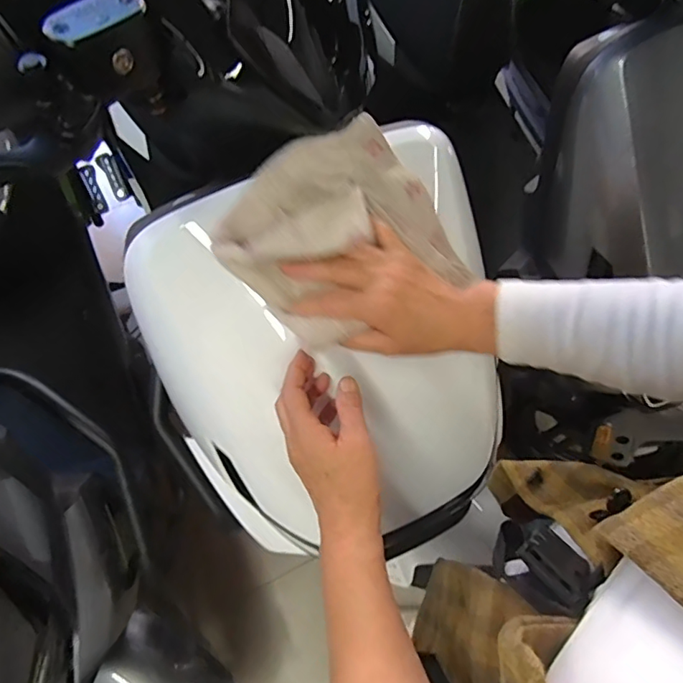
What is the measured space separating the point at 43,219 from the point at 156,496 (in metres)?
0.610

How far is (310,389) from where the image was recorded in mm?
463

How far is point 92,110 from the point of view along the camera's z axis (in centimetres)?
29.5

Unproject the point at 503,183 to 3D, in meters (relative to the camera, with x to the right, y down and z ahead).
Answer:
(0.351, -0.342, 1.115)

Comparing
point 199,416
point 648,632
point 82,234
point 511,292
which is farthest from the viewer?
point 82,234

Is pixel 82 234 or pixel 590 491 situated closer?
pixel 590 491

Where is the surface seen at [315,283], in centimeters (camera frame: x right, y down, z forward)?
(-2.2, -4.8, 43.1)

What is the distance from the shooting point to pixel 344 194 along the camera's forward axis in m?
0.403

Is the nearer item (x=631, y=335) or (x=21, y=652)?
(x=631, y=335)

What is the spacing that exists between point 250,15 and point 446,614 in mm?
545

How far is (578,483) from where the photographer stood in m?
0.393

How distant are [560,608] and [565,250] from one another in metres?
0.480

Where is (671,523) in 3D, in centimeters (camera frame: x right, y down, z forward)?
(14.9, 8.2, 23.4)

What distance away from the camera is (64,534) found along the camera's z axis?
0.592 metres

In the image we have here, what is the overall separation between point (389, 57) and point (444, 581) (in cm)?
93.6

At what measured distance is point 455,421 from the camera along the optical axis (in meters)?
0.568

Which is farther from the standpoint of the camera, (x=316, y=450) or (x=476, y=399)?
(x=476, y=399)

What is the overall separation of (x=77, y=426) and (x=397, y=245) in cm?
47.5

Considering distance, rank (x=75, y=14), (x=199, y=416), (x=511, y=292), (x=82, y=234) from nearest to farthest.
(x=75, y=14)
(x=511, y=292)
(x=199, y=416)
(x=82, y=234)

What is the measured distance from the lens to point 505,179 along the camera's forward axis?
3.725 feet

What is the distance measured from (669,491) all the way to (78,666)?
66.3cm

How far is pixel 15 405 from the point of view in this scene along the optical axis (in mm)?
653

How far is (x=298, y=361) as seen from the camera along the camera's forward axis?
436 mm
